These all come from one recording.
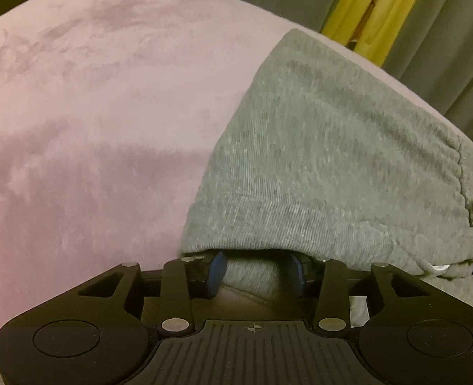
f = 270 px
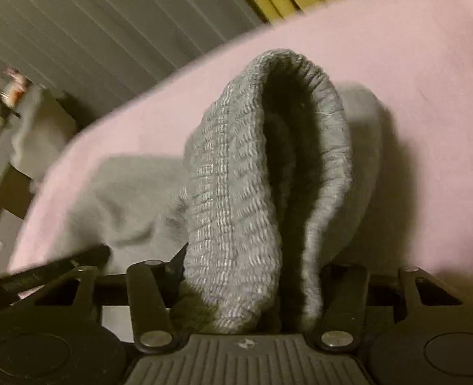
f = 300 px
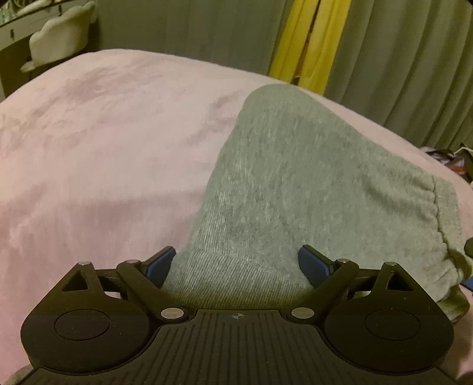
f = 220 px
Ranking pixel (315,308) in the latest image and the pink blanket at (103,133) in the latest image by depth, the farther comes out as the pink blanket at (103,133) in the latest image.
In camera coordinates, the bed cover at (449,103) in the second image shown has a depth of 16.5 centimeters.
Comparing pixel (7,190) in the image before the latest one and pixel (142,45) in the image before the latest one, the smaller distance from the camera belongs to pixel (142,45) in the image before the latest one.
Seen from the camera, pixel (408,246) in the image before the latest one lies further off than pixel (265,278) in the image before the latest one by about 7.3 centimeters.
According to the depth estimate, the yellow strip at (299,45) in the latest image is 88.7 centimeters from the camera.
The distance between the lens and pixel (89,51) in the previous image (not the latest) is 129.3 centimeters.
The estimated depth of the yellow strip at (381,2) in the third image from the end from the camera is 76.5 centimeters.
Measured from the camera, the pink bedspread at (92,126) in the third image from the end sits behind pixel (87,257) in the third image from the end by 4.6 centimeters.
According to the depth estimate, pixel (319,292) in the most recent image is 7.5 centimeters from the camera.
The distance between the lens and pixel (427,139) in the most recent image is 100.6 centimeters.
